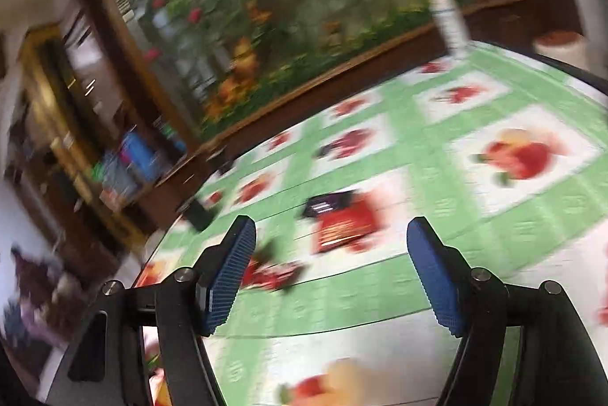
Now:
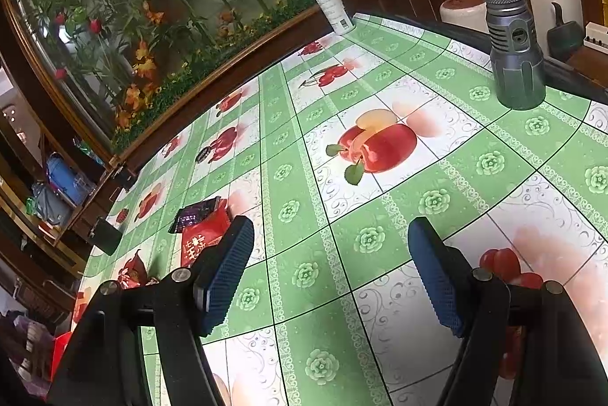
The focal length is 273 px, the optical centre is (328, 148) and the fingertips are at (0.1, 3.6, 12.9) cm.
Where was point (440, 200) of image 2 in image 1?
[578, 203]
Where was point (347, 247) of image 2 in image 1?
[507, 237]
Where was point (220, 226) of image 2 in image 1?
[364, 216]
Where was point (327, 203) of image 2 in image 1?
[482, 202]
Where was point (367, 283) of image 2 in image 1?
[528, 266]
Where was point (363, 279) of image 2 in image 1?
[527, 264]
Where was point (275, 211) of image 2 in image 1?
[428, 206]
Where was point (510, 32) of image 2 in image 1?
out of view
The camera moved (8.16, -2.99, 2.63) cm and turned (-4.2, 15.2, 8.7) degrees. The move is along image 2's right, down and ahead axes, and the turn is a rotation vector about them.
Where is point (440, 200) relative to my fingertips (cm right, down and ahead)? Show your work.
Match in image 1: (578, 203)
Lens distortion: large, but it has little effect on this depth
Corrected for the turn = (578, 203) rotated by (4.2, -15.2, -8.7) degrees = (471, 148)
Shift in y = 148 - 200 = -52 px
Pixels from centre = 148 - 148 = 0 px
Depth = (focal length * move down - pixels from centre * move ahead) / shift = (273 * (-2.99) - 0 * 2.63) / (-52) = (-816.27 - 0) / (-52) = -816.27 / (-52) = 15.7 cm
Right of the camera: about 6.9 cm
Down from the camera: about 3.2 cm
Offset = (right, down, depth) - fingertips = (6.9, 3.2, 15.7) - (0.1, 3.6, 12.9) = (6.8, -0.4, 2.8) cm
Between the fingers? no
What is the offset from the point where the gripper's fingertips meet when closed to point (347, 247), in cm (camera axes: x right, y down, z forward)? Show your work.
Match in image 1: (507, 237)
Lens distortion: too large to triangulate
Estimated depth: about 17.6 cm
Right of the camera: about 1.3 cm
Down from the camera: about 6.6 cm
Offset = (right, down, depth) - fingertips = (1.3, 6.6, 17.6) - (0.1, 3.6, 12.9) = (1.2, 3.0, 4.7) cm
Between the fingers? no
